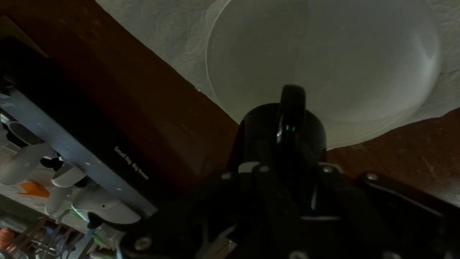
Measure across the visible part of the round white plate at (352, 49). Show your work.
Actual size ≈ 21.8 cm
Edge pixels: (207, 74), (438, 74)
Size in pixels = 438 - 207 = 231 px
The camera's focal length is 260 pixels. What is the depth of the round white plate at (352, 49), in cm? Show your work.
Depth = focal length × actual size / size in pixels = 260 × 21.8 / 231 = 24.5 cm
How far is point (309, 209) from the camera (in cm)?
13.2
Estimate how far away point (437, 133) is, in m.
0.314
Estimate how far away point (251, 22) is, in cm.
25.0
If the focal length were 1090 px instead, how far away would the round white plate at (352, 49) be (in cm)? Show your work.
Depth = focal length × actual size / size in pixels = 1090 × 21.8 / 231 = 102.9 cm
